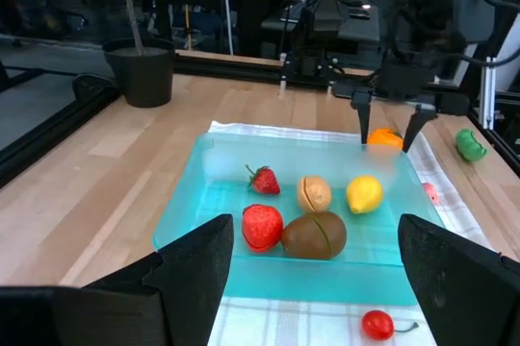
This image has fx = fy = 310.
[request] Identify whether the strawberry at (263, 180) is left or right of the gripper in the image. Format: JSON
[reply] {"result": "left"}
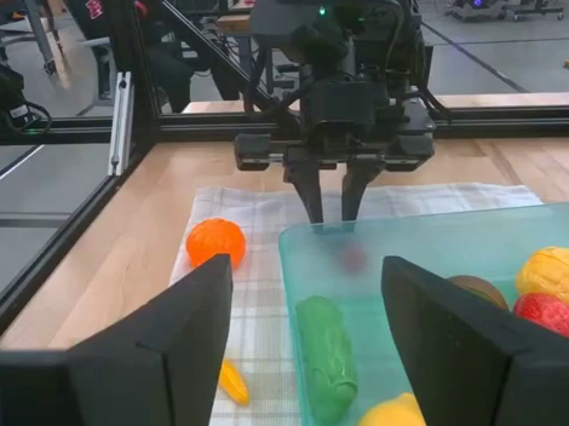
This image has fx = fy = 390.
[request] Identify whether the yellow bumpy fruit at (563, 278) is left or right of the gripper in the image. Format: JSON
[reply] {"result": "right"}
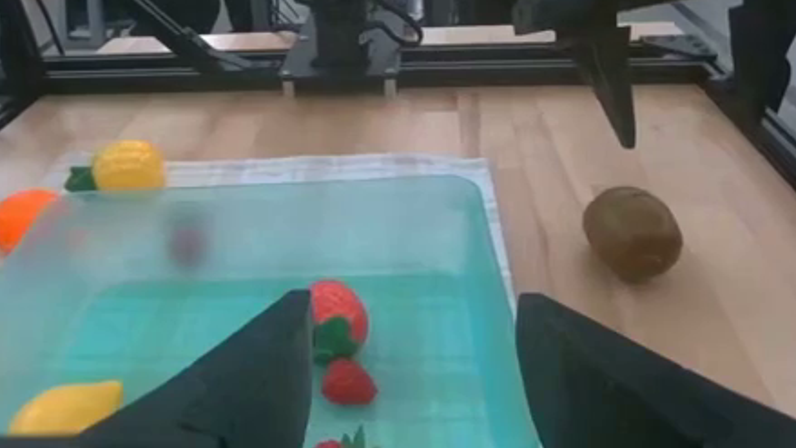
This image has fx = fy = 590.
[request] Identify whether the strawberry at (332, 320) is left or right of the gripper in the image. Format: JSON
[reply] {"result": "left"}
